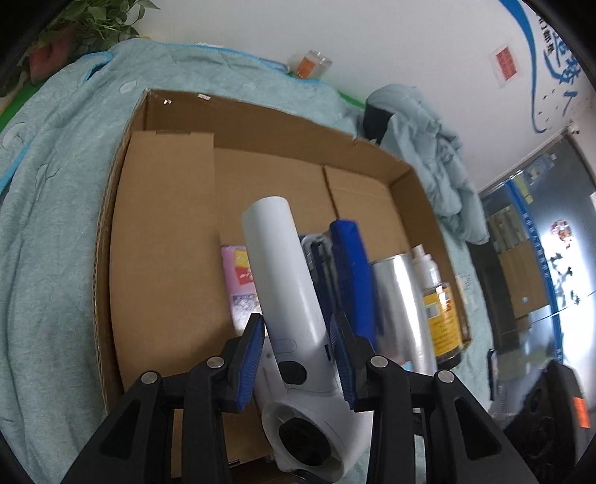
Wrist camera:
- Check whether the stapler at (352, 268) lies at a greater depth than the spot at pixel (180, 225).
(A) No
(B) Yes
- (B) Yes
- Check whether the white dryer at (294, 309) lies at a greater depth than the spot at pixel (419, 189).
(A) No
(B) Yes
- (A) No
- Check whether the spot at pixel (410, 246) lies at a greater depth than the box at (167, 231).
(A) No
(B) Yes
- (B) Yes
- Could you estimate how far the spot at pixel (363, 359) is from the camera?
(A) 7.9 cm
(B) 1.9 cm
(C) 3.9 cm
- (A) 7.9 cm
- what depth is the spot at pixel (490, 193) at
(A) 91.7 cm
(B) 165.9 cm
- (B) 165.9 cm
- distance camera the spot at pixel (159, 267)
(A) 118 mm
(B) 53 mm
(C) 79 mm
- (A) 118 mm
